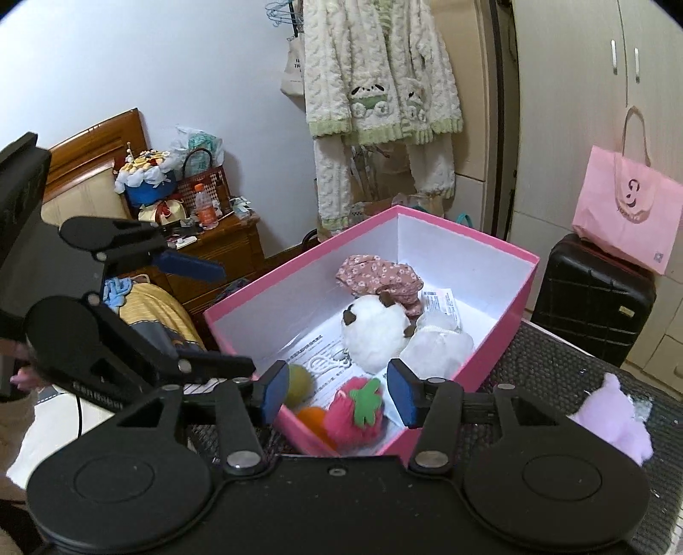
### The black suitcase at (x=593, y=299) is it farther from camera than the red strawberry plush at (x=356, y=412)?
yes

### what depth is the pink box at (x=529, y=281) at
Somewhere near 286 millimetres.

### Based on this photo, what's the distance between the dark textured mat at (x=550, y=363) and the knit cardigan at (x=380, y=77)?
~897 millimetres

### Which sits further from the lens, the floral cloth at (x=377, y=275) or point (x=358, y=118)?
My answer is point (x=358, y=118).

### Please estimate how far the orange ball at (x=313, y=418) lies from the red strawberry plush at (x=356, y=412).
Just about 37 millimetres.

